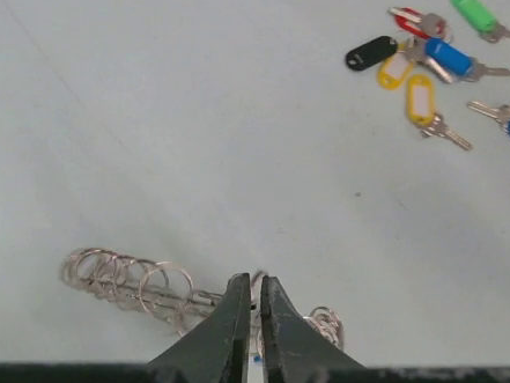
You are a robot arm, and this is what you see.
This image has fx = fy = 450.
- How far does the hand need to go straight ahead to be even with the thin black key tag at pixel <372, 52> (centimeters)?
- 28.1 centimeters
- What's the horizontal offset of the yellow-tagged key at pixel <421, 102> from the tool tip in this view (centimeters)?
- 14.0 centimeters to the right
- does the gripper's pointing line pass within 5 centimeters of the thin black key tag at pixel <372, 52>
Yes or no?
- No
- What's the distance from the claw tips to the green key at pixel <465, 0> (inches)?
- 15.9 inches
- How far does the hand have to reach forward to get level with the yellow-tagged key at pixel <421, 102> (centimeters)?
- 24.6 centimeters
